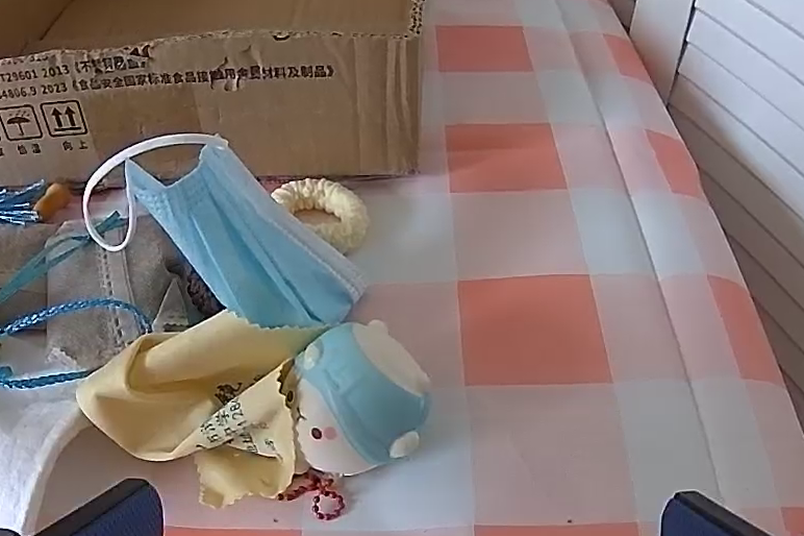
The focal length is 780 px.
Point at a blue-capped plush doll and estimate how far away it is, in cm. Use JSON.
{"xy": [362, 394], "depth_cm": 23.4}
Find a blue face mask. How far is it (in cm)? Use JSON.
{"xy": [270, 271], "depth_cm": 26.8}
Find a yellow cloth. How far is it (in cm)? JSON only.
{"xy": [206, 389], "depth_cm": 24.9}
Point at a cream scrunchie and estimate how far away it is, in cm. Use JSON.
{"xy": [350, 229], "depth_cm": 32.9}
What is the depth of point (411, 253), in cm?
33.3
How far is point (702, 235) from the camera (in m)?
0.343
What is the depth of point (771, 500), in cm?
25.1
